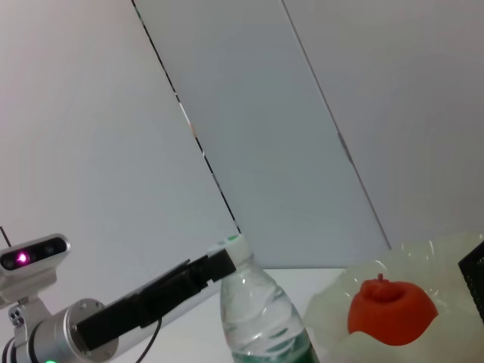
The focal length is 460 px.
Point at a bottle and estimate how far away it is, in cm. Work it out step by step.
Position in the image: (265, 330)
Opposite edges: (221, 320), (286, 295)
Apparent size = √((286 - 221)² + (320 - 295)²) = 70 px
Actual size ≈ 5.4 cm
Depth = focal length × actual size / apparent size = 460 × 5.4 / 70 = 35.5 cm
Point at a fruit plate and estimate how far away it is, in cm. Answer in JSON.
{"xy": [452, 339], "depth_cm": 38.7}
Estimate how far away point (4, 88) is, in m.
0.81
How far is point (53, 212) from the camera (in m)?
0.83
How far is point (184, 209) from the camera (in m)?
0.95
